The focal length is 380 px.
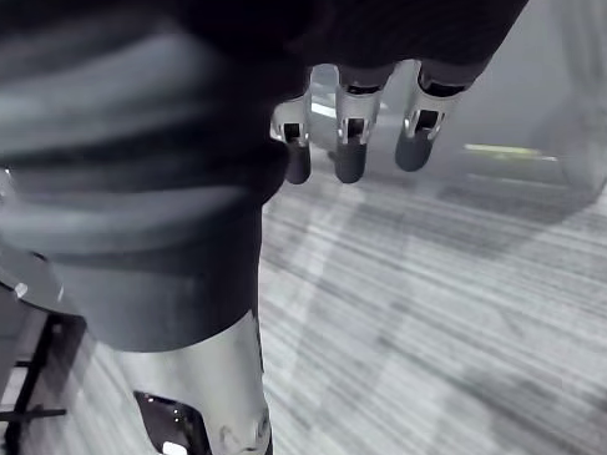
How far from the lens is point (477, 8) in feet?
0.229

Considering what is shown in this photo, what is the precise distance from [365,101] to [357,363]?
0.690 m

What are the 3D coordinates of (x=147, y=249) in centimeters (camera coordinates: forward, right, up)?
(5.4, -2.2, -0.3)

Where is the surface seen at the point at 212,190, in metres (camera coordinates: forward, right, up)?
(0.055, -0.013, 0.005)

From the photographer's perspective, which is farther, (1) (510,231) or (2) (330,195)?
(2) (330,195)

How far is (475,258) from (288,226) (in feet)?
1.632

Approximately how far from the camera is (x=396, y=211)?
802 millimetres

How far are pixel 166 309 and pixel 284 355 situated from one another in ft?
2.856

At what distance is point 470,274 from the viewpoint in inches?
25.87

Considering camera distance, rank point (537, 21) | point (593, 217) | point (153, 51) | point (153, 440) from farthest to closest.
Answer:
point (593, 217)
point (537, 21)
point (153, 440)
point (153, 51)

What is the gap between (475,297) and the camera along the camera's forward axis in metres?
0.640

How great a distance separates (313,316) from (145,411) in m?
0.814

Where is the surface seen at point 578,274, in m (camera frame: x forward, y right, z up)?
(0.551, 0.415, -0.071)

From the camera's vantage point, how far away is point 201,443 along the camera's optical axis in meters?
0.064

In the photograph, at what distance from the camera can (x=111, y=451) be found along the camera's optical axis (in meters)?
1.059

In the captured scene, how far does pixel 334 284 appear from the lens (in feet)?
2.784

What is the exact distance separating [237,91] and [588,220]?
0.680 metres

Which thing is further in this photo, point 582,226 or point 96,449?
point 96,449

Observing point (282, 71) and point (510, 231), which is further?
point (510, 231)

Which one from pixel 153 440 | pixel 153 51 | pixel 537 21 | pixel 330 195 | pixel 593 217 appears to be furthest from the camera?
pixel 330 195

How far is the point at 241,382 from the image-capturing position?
67 millimetres

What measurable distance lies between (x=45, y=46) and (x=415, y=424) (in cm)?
73.1

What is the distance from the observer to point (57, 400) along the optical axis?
1.379 meters
